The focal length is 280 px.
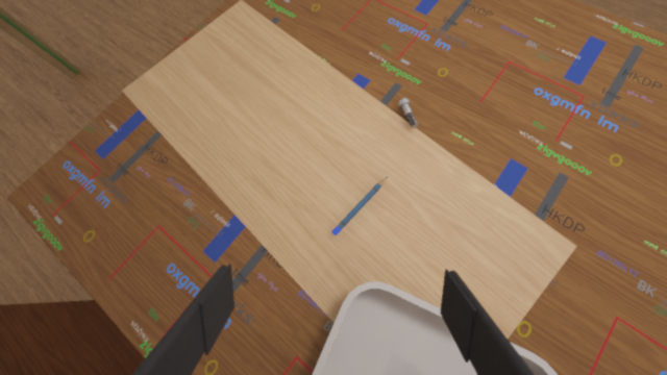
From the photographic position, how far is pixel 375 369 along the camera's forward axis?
308 mm

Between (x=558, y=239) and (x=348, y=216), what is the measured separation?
0.251m

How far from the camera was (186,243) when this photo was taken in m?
0.377

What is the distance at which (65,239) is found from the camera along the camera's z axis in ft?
1.290

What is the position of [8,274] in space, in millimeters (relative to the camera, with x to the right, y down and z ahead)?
(-1404, 376, 1230)

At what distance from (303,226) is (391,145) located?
164mm

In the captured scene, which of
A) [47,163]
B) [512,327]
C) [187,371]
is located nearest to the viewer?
[187,371]

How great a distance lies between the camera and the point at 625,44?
0.420 metres

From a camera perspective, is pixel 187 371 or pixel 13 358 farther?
pixel 13 358

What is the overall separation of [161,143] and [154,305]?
0.231 m

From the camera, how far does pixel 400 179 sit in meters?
0.380

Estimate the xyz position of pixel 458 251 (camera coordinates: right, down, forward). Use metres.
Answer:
(0.150, 0.077, 0.344)

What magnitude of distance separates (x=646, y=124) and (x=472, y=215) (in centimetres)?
26.9

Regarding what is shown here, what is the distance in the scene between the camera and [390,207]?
1.209 feet

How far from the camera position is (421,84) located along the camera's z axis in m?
0.426

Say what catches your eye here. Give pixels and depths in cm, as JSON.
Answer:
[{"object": "bolt", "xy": [408, 111], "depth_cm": 39.8}, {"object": "pencil", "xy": [357, 207], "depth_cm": 36.4}]

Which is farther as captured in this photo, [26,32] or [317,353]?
[26,32]

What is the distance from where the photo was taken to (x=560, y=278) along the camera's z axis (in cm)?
32.6
